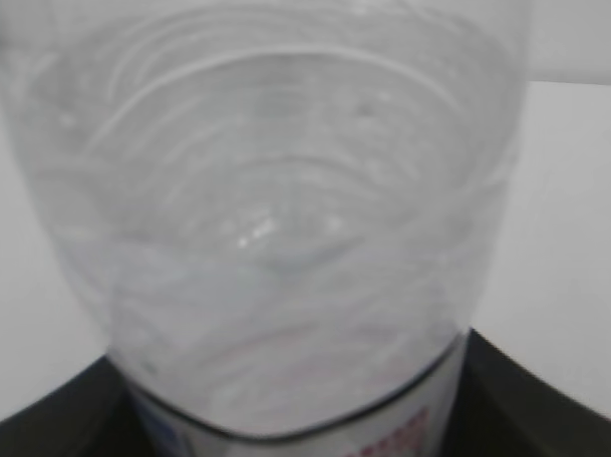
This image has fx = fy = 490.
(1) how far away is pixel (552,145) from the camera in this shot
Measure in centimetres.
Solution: 32.0 centimetres from the camera.
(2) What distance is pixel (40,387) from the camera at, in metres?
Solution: Depth: 0.214 metres.
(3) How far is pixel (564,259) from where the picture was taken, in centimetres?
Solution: 25.2 centimetres, roughly.
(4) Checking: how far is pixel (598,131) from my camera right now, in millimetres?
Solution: 329 millimetres or so.
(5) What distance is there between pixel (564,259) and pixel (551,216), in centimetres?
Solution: approx 3.1 centimetres
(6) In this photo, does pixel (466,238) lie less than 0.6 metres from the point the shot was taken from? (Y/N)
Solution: Y.
